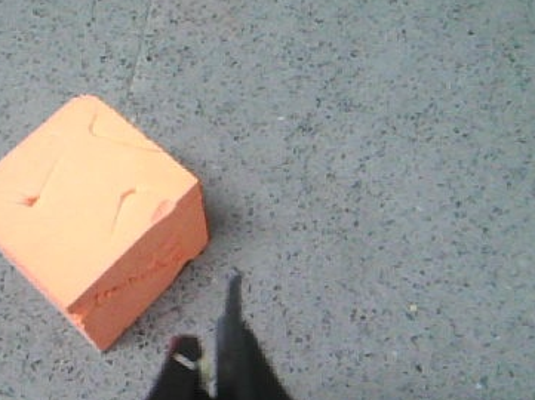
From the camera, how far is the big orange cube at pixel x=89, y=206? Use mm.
around 250 mm

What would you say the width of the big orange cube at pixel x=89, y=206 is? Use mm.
around 79 mm

